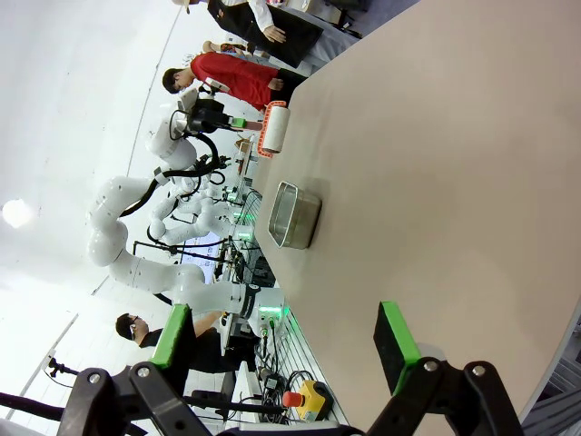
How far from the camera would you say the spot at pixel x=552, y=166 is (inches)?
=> 7.5 in
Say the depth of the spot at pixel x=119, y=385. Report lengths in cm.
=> 8.5 cm
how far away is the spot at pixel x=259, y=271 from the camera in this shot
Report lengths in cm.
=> 226.1 cm
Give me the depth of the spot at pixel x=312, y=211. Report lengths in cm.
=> 63.2 cm
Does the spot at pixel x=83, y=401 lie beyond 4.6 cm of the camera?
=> yes
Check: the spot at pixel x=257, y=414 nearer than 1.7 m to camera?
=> yes
